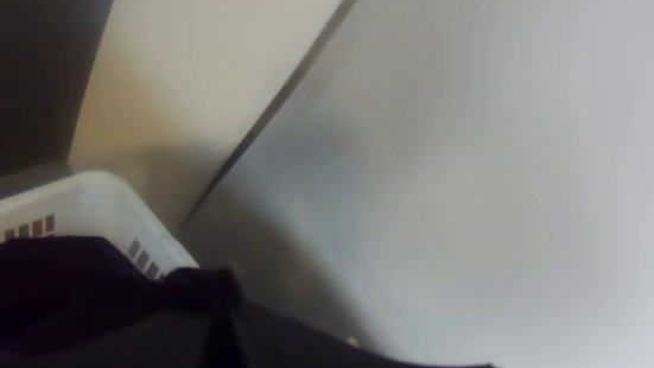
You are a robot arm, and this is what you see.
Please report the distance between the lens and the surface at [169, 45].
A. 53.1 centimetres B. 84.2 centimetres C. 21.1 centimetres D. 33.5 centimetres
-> B
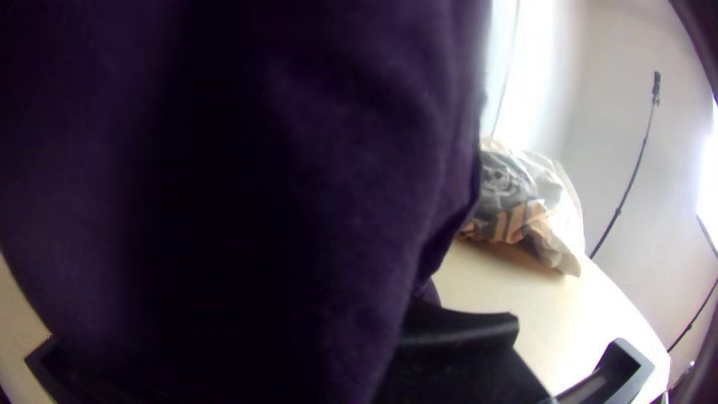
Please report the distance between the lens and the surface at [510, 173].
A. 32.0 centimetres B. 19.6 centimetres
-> A
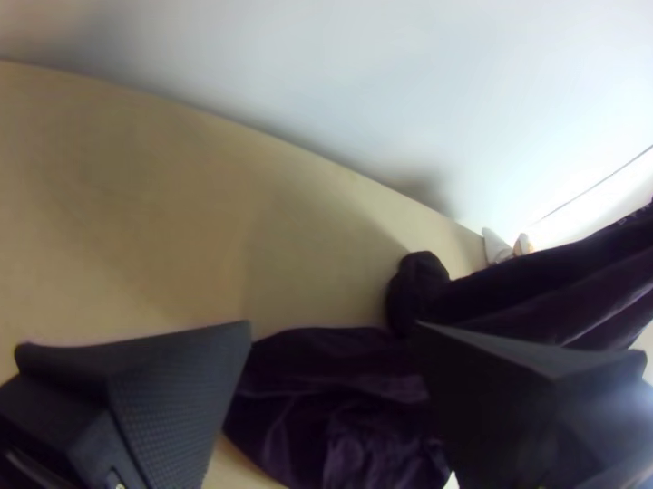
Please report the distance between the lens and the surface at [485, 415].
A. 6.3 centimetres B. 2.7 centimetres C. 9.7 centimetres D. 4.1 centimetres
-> A
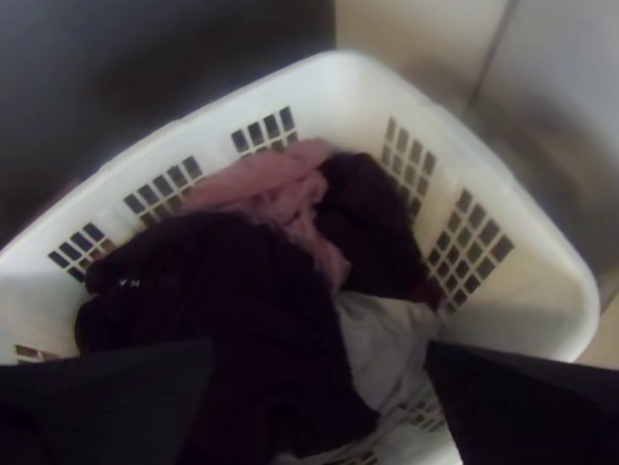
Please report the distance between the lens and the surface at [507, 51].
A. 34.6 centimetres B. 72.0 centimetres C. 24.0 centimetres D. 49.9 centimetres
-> D
